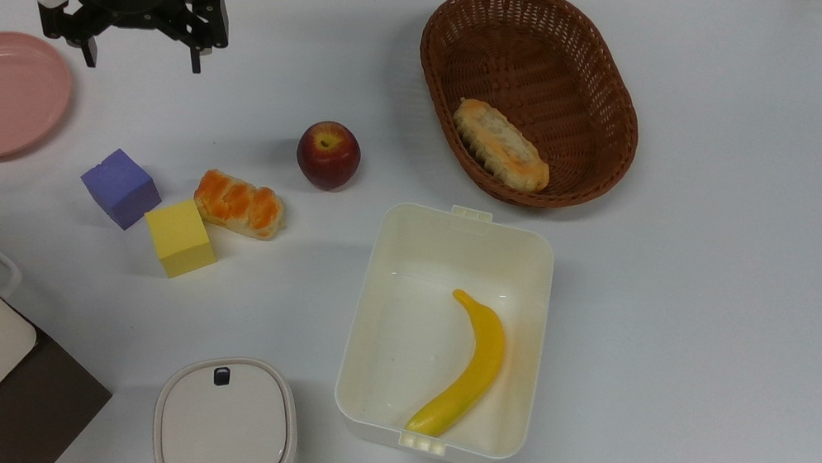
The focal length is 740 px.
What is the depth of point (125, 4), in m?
0.552
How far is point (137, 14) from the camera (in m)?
0.602
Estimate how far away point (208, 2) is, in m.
0.591
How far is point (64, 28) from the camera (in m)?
0.624
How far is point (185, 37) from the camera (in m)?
0.631
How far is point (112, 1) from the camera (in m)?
0.549
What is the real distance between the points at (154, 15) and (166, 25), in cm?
1.4
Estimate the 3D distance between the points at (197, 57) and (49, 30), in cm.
12.3
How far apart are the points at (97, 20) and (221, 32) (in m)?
0.100
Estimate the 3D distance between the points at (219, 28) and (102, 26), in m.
0.094
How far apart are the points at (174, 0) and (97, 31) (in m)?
0.076
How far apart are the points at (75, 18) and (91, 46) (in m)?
0.033
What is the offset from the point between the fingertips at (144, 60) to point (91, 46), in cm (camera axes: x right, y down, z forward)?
-4.1, -0.6, -2.4
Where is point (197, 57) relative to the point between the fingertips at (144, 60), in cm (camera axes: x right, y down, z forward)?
5.3, 0.2, -1.8
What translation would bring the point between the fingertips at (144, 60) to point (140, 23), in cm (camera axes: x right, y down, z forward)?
1.6, -1.4, -6.7
